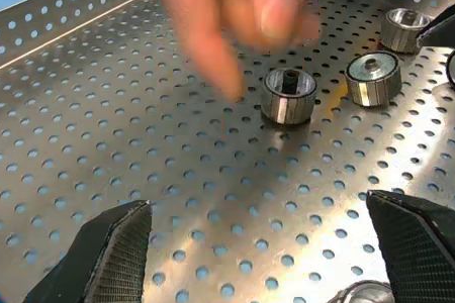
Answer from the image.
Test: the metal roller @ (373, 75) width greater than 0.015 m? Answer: Yes
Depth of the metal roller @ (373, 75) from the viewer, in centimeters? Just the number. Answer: 28.6
